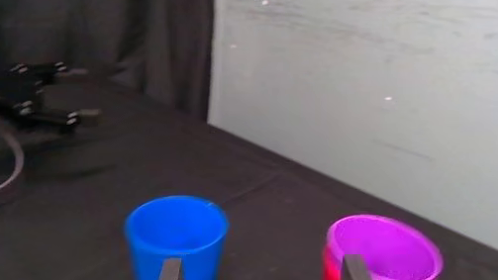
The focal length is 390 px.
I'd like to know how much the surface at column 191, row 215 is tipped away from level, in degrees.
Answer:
87
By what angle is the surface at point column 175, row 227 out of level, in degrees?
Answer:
90
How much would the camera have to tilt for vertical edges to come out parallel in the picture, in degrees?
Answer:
23
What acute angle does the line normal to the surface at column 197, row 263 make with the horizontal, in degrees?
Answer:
9
